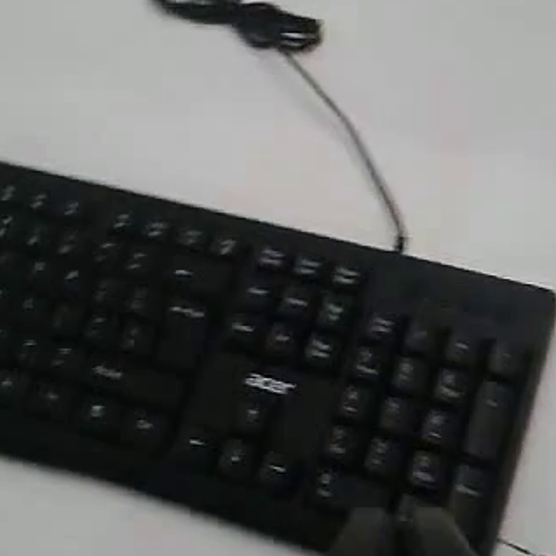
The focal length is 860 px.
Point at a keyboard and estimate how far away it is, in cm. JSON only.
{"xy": [271, 379], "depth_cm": 38.8}
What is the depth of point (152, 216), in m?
0.434
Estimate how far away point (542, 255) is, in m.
0.419
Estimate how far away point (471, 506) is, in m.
0.353
